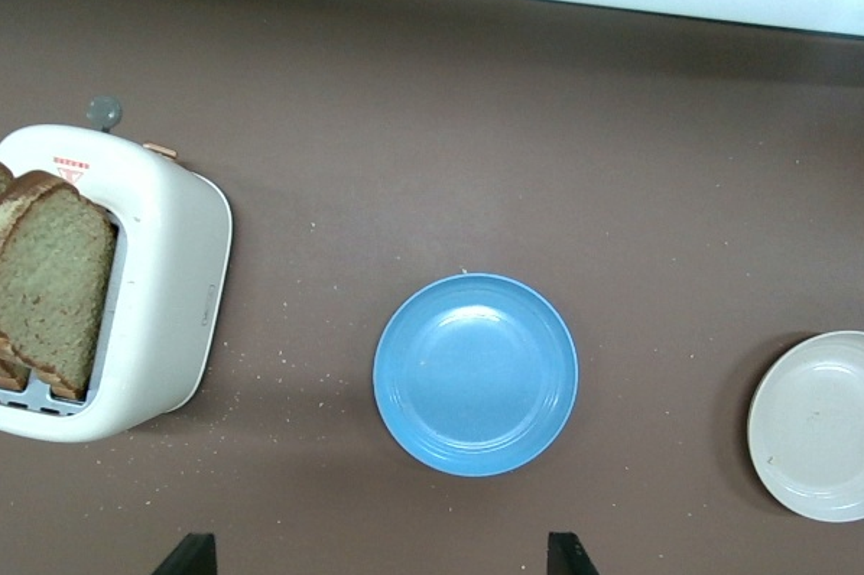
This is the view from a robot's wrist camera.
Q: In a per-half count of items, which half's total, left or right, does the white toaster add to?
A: left
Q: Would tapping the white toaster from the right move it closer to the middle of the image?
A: no
